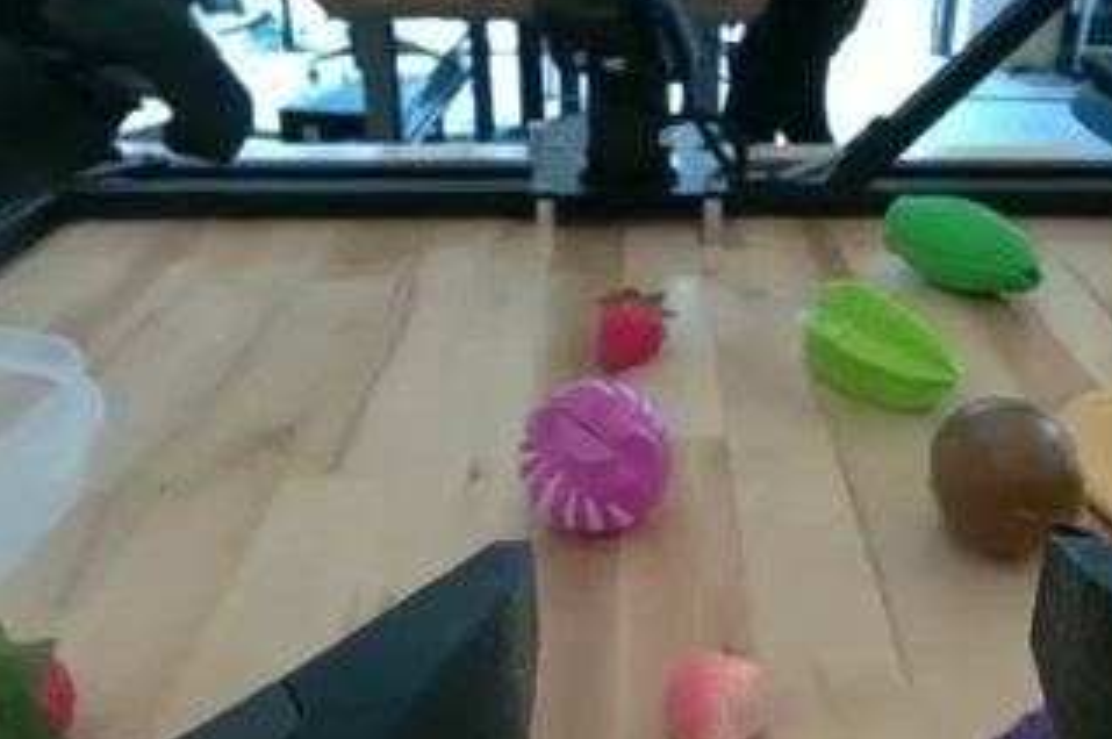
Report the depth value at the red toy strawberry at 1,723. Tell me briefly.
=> The red toy strawberry at 1,723 sits about 293 mm away.
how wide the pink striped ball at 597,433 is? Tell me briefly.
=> About 53 mm.
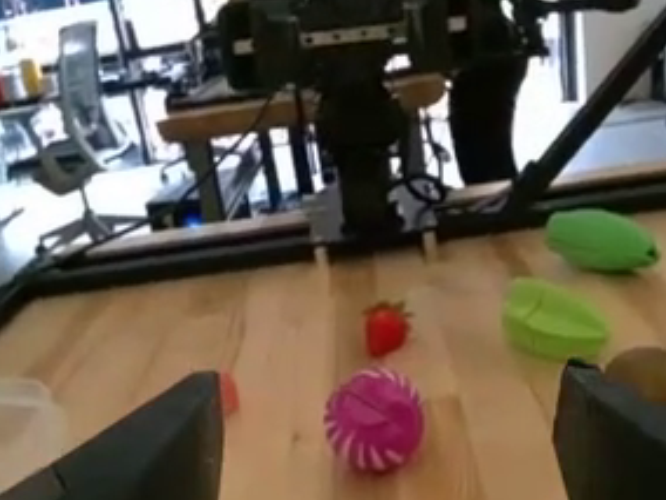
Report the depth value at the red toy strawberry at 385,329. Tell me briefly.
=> The red toy strawberry at 385,329 sits about 547 mm away.
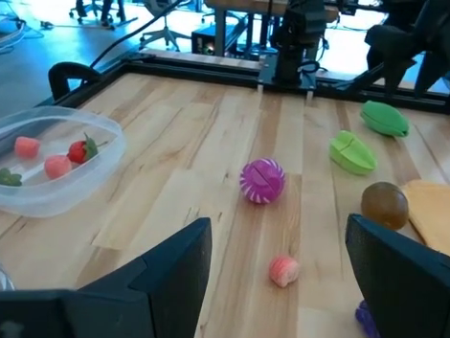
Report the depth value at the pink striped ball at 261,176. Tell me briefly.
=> The pink striped ball at 261,176 sits about 365 mm away.
